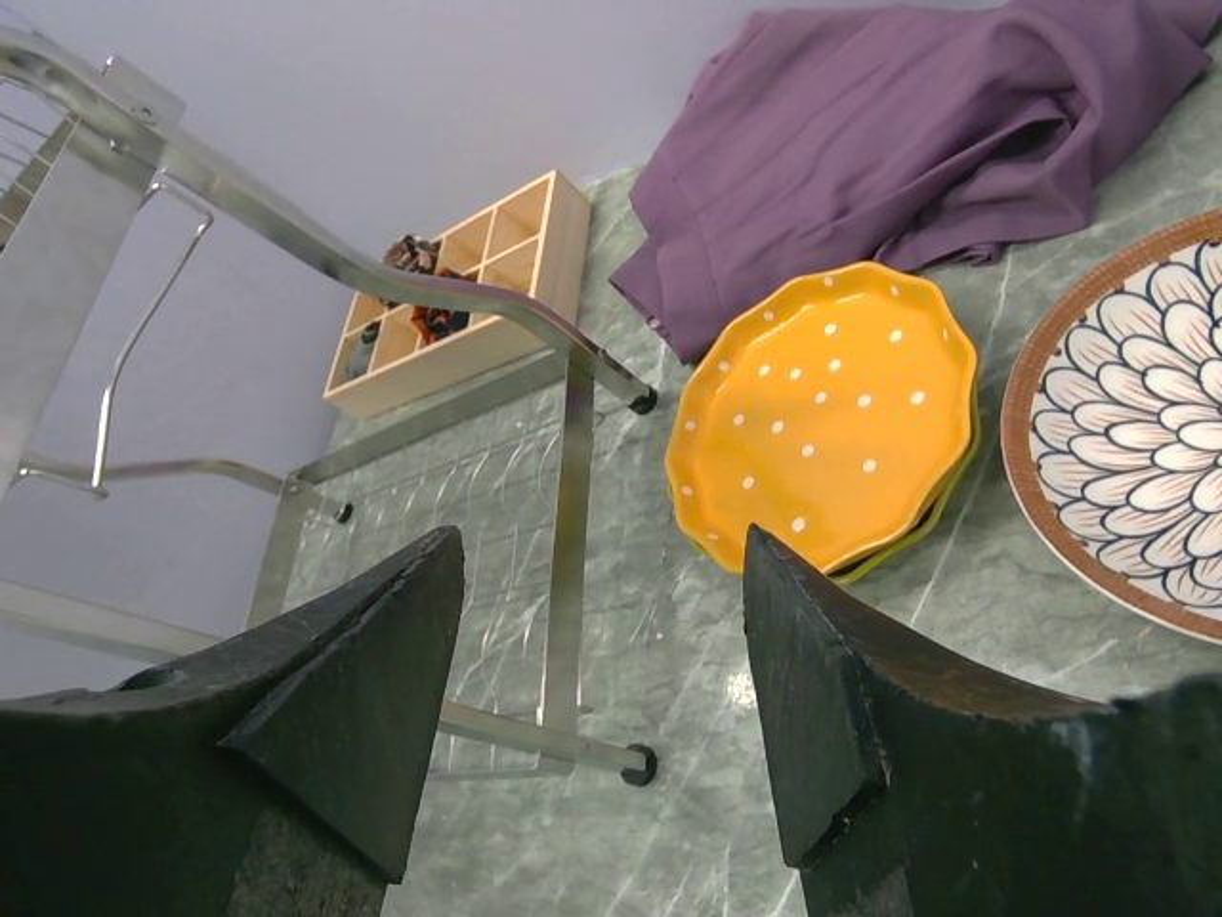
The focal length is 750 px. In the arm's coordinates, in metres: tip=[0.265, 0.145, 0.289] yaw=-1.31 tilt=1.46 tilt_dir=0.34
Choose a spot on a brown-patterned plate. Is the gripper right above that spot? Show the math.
Brown-patterned plate: pixel (1114, 396)
Where the gripper would land: (998, 757)
Offset right in the image ≈ 0.094 m
Offset up in the image ≈ 0.147 m
Image right, in the arm's axes = (cos(yaw), sin(yaw)) = (cos(-1.31), sin(-1.31)) = (0.258, -0.966)
Image up, in the arm's axes = (-sin(yaw), cos(yaw)) = (0.966, 0.258)
Move = offset right × image right + offset up × image up = 0.094 × (0.258, -0.966) + 0.147 × (0.966, 0.258) = (0.166, -0.053) m
Target = tip + move = (0.265, 0.145) + (0.166, -0.053) = (0.431, 0.092) m
Length of the move = √(0.166² + (-0.053)²) = 0.174 m
Lined up (within 0.02 m)? 0.174 ≥ 0.02, so no
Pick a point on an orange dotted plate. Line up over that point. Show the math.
Orange dotted plate: pixel (825, 419)
Where the gripper would land: (998, 757)
Offset right in the image ≈ -0.042 m
Offset up in the image ≈ 0.185 m
Image right, in the arm's axes = (cos(yaw), sin(yaw)) = (cos(-1.31), sin(-1.31)) = (0.258, -0.966)
Image up, in the arm's axes = (-sin(yaw), cos(yaw)) = (0.966, 0.258)
Move = offset right × image right + offset up × image up = -0.042 × (0.258, -0.966) + 0.185 × (0.966, 0.258) = (0.168, 0.088) m
Target = tip + move = (0.265, 0.145) + (0.168, 0.088) = (0.433, 0.233) m
Length of the move = √(0.168² + 0.088²) = 0.190 m
Lined up before moving (within 0.02 m)? 0.190 ≥ 0.02, so no
